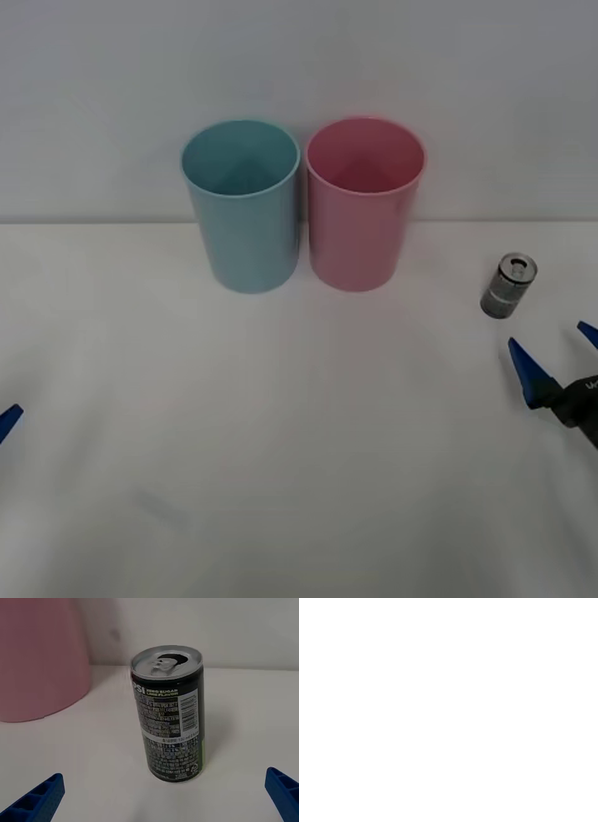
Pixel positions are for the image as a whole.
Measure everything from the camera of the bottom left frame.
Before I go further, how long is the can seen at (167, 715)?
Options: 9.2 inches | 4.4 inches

4.4 inches

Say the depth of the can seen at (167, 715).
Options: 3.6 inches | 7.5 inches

7.5 inches

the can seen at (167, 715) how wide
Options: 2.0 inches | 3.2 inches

2.0 inches

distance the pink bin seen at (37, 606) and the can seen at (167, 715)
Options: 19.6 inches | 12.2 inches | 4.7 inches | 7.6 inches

7.6 inches

